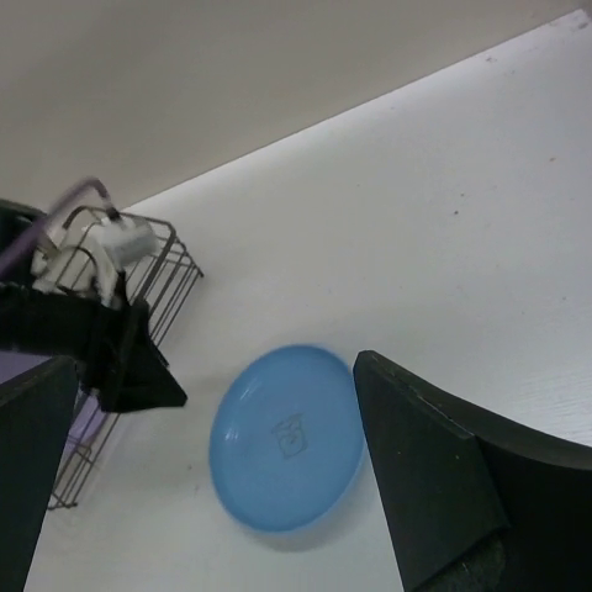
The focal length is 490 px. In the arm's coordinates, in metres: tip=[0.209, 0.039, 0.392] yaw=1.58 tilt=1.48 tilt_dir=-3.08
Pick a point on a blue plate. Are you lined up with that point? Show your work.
Blue plate: pixel (287, 443)
Where the gripper would land if lowered straight down: (448, 531)
Offset right in the picture ≈ -0.138 m
Offset up in the picture ≈ 0.097 m
Picture right, in the arm's axes = (cos(yaw), sin(yaw)) = (cos(1.58), sin(1.58)) = (-0.009, 1.000)
Picture up, in the arm's axes = (-sin(yaw), cos(yaw)) = (-1.000, -0.009)
Move = offset right × picture right + offset up × picture up = -0.138 × (-0.009, 1.000) + 0.097 × (-1.000, -0.009) = (-0.096, -0.139) m
Goal = tip + move = (0.209, 0.039) + (-0.096, -0.139) = (0.113, -0.100) m
Length of the move = √((-0.096)² + (-0.139)²) = 0.169 m
Lined up (within 0.02 m)? 0.169 ≥ 0.02, so no
